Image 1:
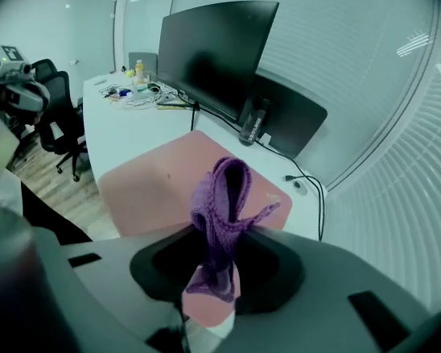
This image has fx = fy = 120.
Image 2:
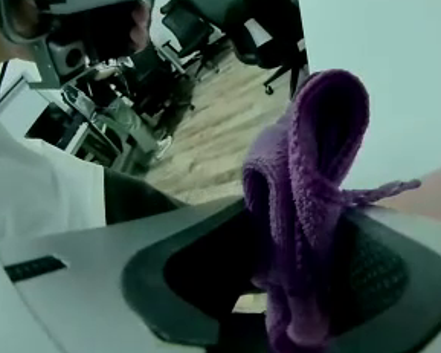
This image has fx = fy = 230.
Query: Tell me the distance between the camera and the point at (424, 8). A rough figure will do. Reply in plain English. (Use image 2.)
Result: From where the picture was taken, the point at (424, 8) is about 16 centimetres away.
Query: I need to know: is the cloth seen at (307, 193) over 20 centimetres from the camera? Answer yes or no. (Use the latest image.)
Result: no
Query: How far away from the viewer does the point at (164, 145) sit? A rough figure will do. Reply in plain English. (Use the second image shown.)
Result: The point at (164, 145) is at a depth of 253 centimetres.
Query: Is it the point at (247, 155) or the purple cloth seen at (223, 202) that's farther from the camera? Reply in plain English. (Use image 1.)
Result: From the camera's viewpoint, the farther of the point at (247, 155) and the purple cloth seen at (223, 202) is the point at (247, 155).
